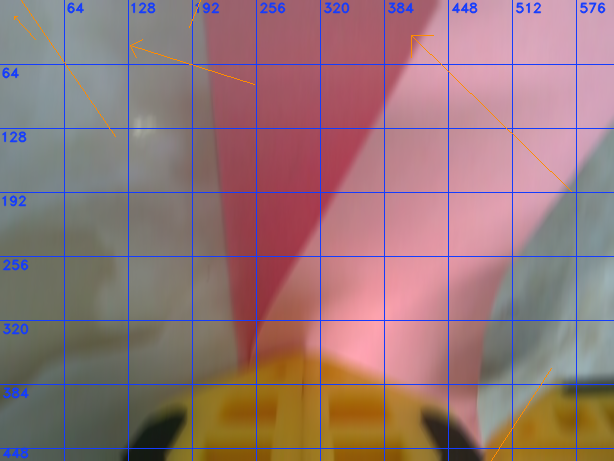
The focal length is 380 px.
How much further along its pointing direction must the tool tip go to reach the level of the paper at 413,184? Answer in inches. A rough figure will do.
1 inch
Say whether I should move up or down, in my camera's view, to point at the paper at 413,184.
Up
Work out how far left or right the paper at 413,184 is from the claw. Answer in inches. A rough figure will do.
Right 1 inch
